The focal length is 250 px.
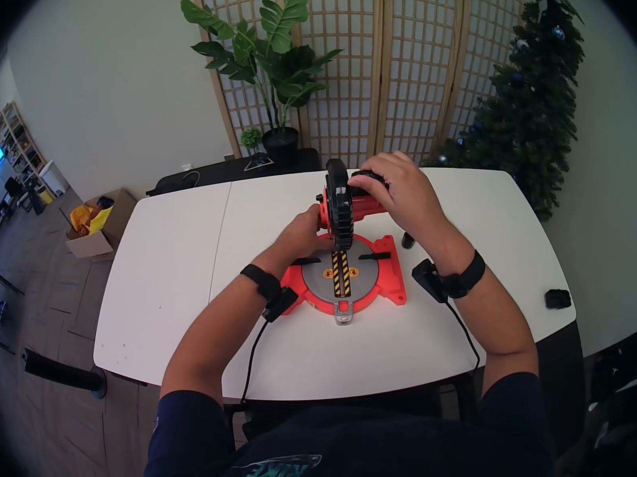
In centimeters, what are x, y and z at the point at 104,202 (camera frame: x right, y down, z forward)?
(-166.0, -28.9, 133.1)

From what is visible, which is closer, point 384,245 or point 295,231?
point 295,231

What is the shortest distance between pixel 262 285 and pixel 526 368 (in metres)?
0.410

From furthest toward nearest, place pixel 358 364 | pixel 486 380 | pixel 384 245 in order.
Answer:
pixel 384 245
pixel 358 364
pixel 486 380

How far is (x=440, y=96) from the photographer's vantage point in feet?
3.448

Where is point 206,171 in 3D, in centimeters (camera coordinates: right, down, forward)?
(-65.6, -39.8, 129.2)

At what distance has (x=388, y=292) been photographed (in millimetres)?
464

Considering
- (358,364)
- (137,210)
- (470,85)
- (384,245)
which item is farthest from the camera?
(470,85)

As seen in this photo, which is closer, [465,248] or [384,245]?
[465,248]

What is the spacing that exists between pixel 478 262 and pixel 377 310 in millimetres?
249

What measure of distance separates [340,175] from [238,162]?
1.178 meters

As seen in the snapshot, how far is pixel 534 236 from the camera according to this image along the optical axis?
1.706 ft

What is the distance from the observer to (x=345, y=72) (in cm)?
96.3

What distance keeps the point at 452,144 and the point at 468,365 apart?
1.138 metres

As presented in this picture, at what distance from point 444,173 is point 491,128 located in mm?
333

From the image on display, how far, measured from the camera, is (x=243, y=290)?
0.340 metres

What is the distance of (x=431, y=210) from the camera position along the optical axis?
0.866 ft

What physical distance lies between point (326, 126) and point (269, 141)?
312 millimetres

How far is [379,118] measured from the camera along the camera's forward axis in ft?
3.806

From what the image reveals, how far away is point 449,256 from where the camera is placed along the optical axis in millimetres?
261

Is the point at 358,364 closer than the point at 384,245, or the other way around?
the point at 358,364

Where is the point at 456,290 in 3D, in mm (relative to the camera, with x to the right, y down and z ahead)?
(179, 67, 276)

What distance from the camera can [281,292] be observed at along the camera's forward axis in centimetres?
39.6
